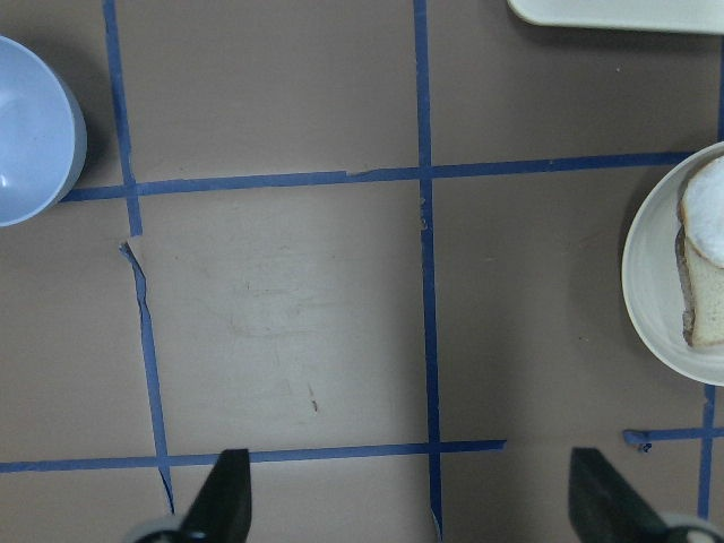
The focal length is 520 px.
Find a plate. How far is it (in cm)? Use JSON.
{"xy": [649, 272], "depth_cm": 43.1}
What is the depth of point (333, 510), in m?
0.472
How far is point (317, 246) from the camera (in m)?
0.435
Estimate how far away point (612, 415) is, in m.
0.458
